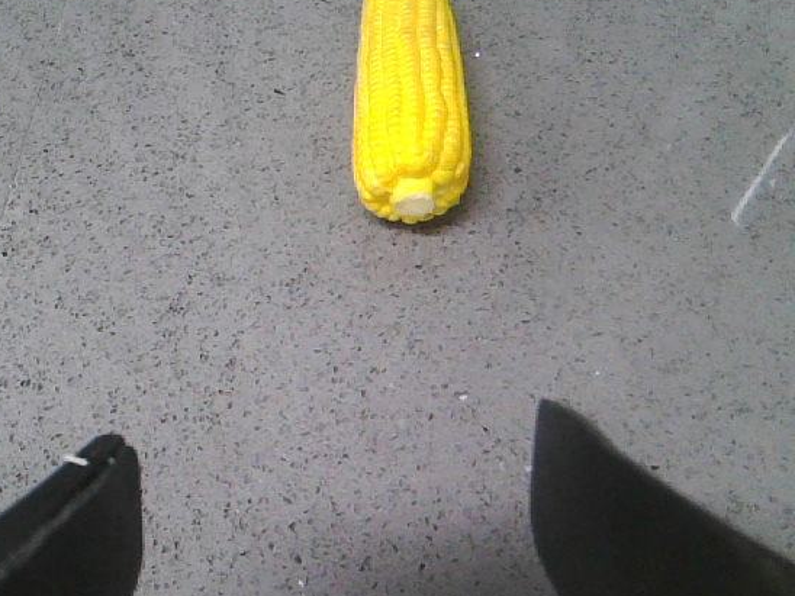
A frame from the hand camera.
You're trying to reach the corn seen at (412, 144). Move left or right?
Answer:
right
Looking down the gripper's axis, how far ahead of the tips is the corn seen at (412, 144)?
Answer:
188 mm
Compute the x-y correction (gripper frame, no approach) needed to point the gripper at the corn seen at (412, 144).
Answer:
right: 30 mm, up: 24 mm
